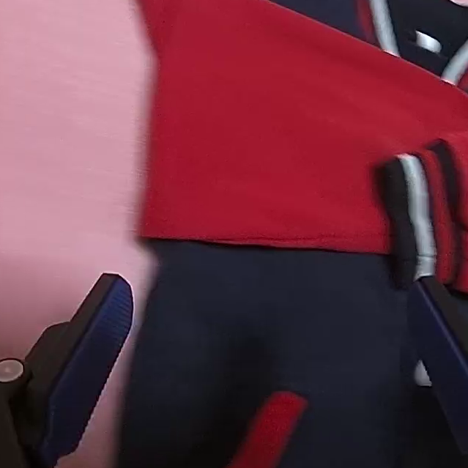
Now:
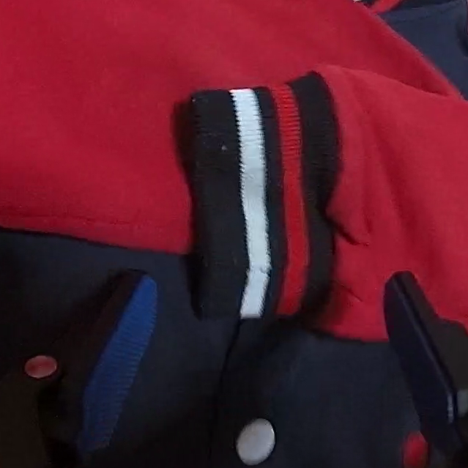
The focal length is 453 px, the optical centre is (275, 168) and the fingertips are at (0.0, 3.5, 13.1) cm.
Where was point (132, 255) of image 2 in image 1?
[358, 257]
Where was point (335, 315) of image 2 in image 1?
out of view
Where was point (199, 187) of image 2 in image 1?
[394, 214]
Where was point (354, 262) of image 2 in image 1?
out of view
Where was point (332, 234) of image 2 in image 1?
[461, 231]
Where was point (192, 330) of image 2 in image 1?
[393, 298]
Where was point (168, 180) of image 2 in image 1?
[374, 211]
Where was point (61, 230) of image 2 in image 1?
[319, 246]
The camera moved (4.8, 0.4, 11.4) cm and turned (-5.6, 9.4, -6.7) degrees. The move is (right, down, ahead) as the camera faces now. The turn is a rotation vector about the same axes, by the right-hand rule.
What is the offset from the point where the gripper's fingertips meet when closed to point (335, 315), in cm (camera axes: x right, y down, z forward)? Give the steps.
In image 1: out of view, so can't triangulate
Depth ≈ 16.2 cm
Right of the camera ≈ 2.2 cm
Down from the camera ≈ 5.5 cm
Offset = (right, down, depth) − fingertips = (2.2, 5.5, 16.2) − (0.0, 3.5, 13.1) = (2.2, 2.0, 3.1) cm
Would closing now pinch that exact spot? no
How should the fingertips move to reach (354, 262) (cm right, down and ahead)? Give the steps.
In image 1: out of view, so can't triangulate
Depth ≈ 16.2 cm
Right of the camera ≈ 2.9 cm
Down from the camera ≈ 3.5 cm
Offset = (right, down, depth) − fingertips = (2.9, 3.5, 16.2) − (0.0, 3.5, 13.1) = (2.9, 0.0, 3.1) cm
Would closing now pinch that exact spot? no
